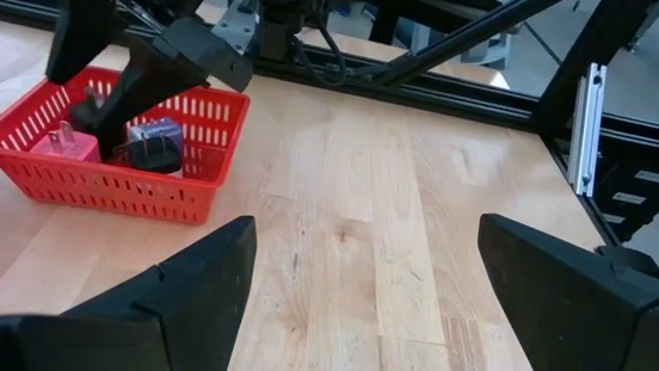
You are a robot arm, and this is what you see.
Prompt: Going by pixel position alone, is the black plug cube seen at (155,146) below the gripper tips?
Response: No.

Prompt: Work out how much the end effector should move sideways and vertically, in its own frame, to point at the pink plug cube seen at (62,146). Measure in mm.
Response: 193 millimeters to the left, 25 millimeters down.

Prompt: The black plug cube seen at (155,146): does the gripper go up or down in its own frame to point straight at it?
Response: Down.

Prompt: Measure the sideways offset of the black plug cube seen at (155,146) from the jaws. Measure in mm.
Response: 141 millimeters to the left.

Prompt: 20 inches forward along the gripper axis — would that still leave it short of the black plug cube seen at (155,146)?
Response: No.

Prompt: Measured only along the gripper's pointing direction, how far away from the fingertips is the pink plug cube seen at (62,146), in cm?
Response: About 15.1 centimeters.

